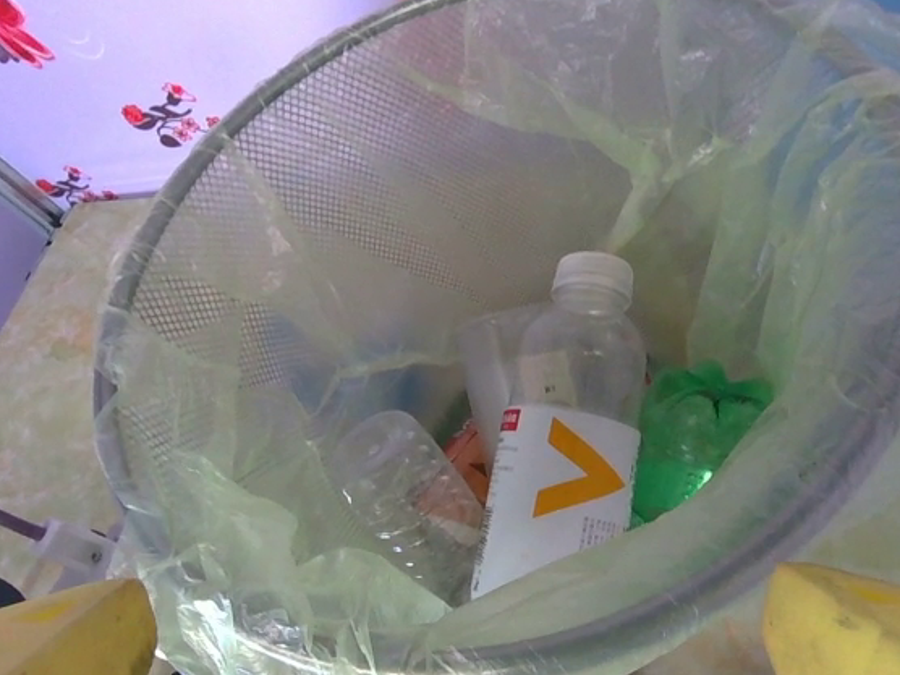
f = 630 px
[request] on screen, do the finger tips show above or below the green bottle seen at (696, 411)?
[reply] The finger tips appear below the green bottle seen at (696, 411) in the 2D image.
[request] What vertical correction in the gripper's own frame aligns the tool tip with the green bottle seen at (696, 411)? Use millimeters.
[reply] For the arm to point straight at the green bottle seen at (696, 411), its up/down shift in the tool frame is 71 mm down.
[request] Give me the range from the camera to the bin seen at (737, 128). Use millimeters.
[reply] From the lens, the bin seen at (737, 128) is about 226 mm away.
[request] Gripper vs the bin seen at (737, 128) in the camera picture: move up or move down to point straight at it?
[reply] To line up on the bin seen at (737, 128), the camera view shows the gripper should go up.
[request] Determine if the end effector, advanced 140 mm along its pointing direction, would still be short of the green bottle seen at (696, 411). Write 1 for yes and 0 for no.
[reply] 1
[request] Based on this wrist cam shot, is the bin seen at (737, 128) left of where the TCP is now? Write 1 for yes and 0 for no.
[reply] 0
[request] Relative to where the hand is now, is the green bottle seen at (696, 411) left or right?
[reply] Measured against the claw, the green bottle seen at (696, 411) lies right.
